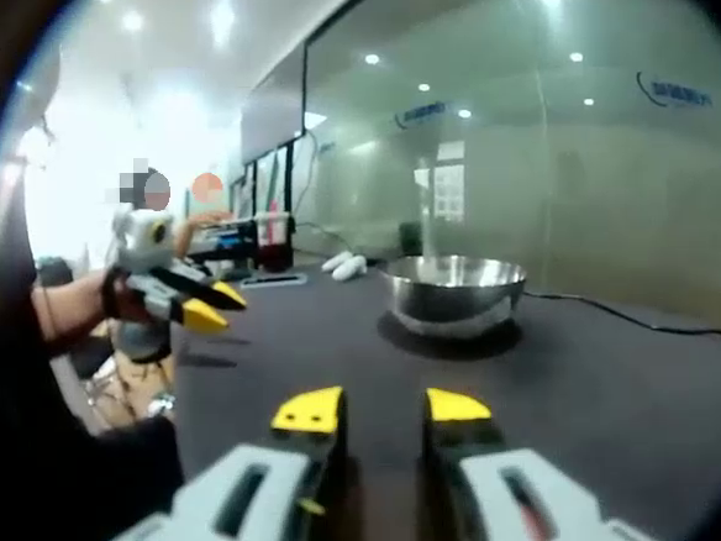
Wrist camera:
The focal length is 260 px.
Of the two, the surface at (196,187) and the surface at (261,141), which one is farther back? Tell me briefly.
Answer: It's the surface at (196,187).
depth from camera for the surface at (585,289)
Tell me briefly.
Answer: 0.436 meters or so.
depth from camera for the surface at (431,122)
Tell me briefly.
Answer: Roughly 0.721 meters from the viewpoint.
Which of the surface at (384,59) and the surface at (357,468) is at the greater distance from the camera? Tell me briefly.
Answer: I'd go with the surface at (384,59).
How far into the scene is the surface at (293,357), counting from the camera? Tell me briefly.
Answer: Estimated at 0.279 meters.
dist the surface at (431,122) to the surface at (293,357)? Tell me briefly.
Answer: Around 0.788 meters.
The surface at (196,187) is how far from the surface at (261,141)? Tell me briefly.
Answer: Around 3.238 meters.
